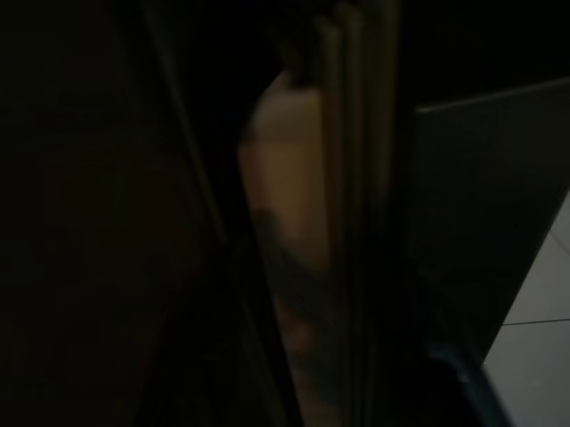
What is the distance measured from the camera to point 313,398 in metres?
0.14

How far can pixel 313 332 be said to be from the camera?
0.388 feet

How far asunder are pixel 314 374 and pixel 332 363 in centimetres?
1.1

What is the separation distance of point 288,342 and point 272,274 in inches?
1.20

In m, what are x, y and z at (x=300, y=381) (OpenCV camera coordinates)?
(0.005, 0.062, 0.132)

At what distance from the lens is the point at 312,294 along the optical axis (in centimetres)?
10.8

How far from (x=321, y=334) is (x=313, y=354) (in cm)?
1.2

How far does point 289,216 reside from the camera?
0.10 meters

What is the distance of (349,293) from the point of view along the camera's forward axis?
0.337 feet

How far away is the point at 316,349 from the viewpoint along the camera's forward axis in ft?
0.40

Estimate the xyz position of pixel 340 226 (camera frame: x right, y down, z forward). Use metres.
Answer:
(0.014, 0.004, 0.094)

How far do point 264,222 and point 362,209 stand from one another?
2.8cm

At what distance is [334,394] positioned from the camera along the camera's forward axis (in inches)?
5.16

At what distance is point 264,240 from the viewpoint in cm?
10.1
